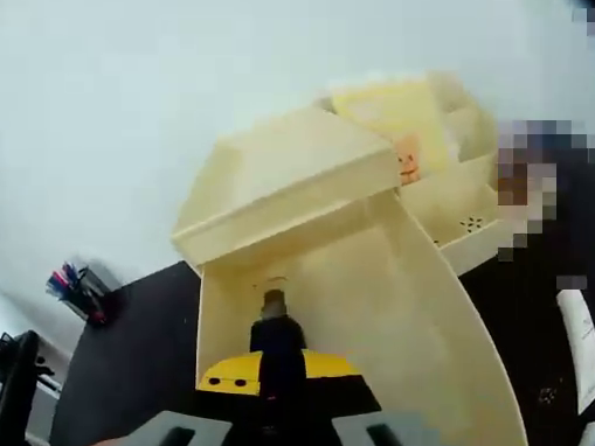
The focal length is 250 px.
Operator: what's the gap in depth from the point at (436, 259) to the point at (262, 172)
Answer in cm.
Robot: 5.3
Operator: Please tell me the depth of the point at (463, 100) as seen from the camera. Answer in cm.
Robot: 25.6
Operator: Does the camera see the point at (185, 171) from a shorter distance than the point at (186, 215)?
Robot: No.
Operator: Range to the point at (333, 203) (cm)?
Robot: 13.3
